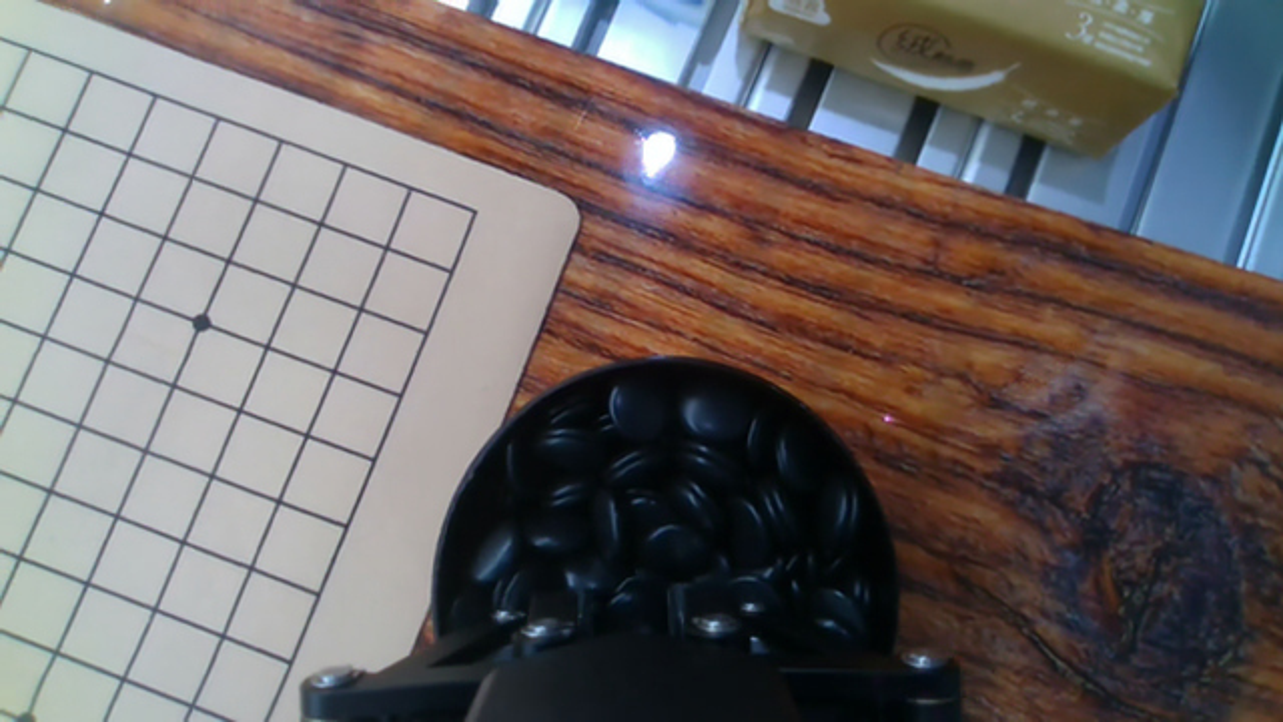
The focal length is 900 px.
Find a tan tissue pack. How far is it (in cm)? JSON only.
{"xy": [1063, 69], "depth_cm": 27.6}
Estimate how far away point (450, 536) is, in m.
0.252
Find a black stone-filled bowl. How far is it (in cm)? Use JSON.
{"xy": [666, 478], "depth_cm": 26.1}
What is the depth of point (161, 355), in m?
0.301
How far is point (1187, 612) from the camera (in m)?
0.297
